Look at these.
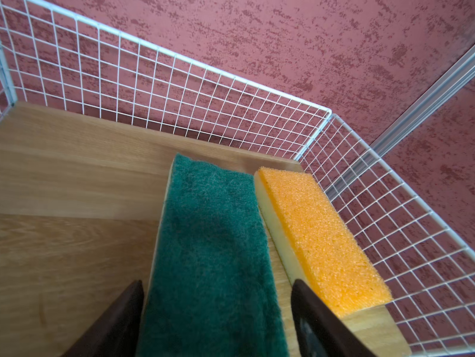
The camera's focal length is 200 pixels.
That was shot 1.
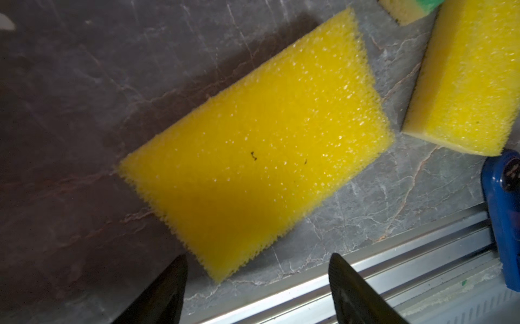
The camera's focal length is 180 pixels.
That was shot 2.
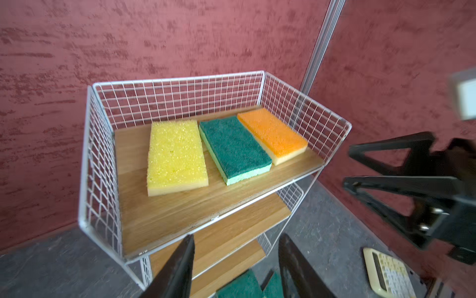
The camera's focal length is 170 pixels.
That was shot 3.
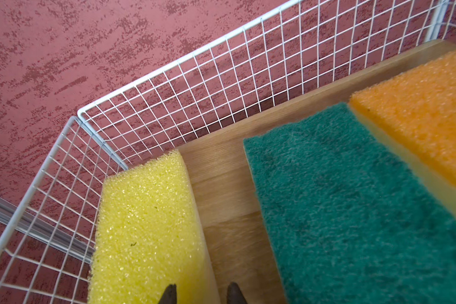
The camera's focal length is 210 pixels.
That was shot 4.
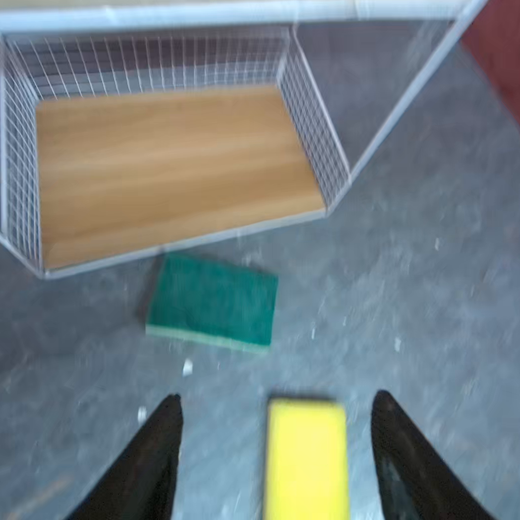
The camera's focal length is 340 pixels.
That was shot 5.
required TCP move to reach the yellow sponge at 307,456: Right 28 mm, down 203 mm, forward 107 mm
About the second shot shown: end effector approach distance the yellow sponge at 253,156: 11 mm
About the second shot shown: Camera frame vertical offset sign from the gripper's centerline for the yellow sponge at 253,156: Up
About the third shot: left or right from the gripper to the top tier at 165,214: Left
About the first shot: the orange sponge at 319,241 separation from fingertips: 98 mm
